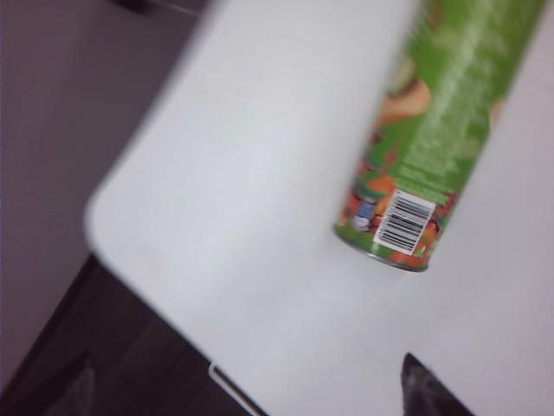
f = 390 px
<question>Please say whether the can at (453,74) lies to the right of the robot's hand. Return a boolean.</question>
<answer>true</answer>
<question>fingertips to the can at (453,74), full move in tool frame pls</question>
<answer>95 millimeters to the right / 41 millimeters up / 147 millimeters forward</answer>
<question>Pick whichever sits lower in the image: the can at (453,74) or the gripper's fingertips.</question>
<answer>the gripper's fingertips</answer>
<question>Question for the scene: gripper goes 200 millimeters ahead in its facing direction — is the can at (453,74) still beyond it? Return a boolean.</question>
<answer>false</answer>
